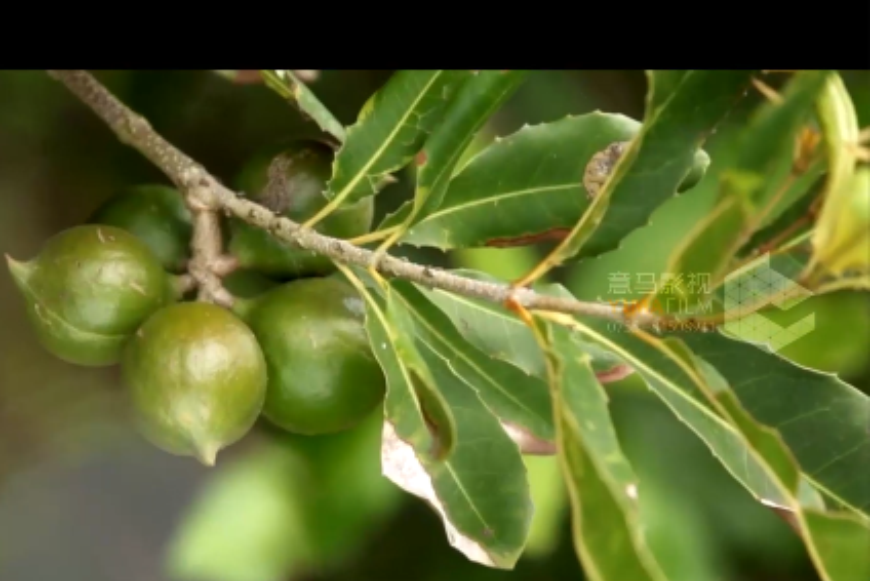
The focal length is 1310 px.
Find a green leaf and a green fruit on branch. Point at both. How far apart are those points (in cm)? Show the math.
Green leaf: at (528, 183), depth: about 26.7 cm
Green fruit on branch: at (91, 292), depth: about 26.9 cm
Difference across the image: about 9.2 cm
Depth difference = 26.9 - 26.7 = 0.2 cm
Distance = sqrt(difference across the image^2 + depth difference^2) = sqrt(9.2^2 + 0.2^2) = 9.2 cm
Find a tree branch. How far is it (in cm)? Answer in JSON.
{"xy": [302, 237], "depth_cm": 27.0}
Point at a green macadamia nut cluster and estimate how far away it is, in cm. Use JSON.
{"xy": [198, 339], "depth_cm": 26.1}
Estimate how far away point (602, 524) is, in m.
0.222
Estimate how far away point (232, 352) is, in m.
0.263
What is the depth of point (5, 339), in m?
0.352
